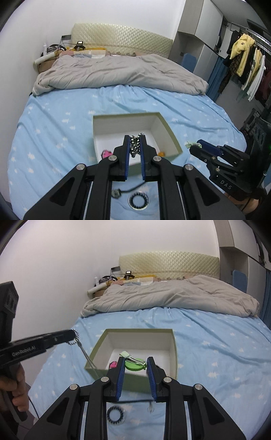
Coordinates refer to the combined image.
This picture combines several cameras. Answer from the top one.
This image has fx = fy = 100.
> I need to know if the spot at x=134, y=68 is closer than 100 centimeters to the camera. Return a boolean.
true
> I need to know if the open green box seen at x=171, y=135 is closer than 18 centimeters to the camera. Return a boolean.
false
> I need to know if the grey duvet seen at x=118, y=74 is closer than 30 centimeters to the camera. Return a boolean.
false
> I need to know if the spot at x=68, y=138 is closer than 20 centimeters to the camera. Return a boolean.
false
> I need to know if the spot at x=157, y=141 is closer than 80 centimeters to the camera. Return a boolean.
true
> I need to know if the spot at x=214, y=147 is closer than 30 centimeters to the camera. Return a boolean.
true
